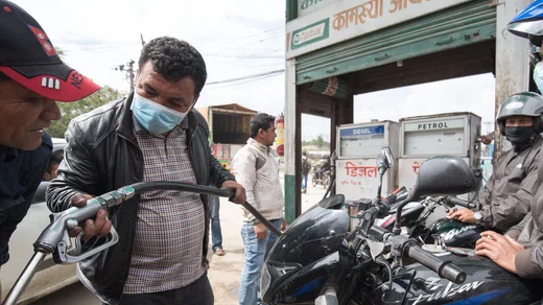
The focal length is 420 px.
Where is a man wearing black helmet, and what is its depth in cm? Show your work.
Position in the image: (511, 166)
Opposite edges: (491, 228), (535, 93)
Size in pixels = sqrt((535 - 491)^2 + (228 - 93)^2) = 142 px
Physical size ≈ 73.7 cm
Depth = focal length * physical size / size in pixels = 420 * 73.7 / 142 = 218.0 cm
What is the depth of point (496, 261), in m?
1.181
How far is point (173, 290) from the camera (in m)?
1.467
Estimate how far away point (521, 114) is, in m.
2.168
